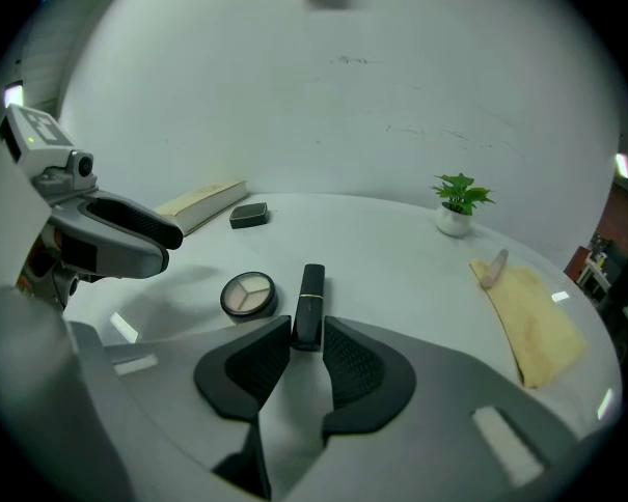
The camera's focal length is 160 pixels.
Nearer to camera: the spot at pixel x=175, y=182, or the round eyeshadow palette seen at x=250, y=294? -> the round eyeshadow palette seen at x=250, y=294
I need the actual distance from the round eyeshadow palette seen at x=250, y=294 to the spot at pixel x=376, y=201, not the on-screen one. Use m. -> 0.324 metres
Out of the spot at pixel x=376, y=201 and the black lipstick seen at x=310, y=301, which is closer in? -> the black lipstick seen at x=310, y=301
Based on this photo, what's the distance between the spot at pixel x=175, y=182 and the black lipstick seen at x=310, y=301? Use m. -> 0.640 metres
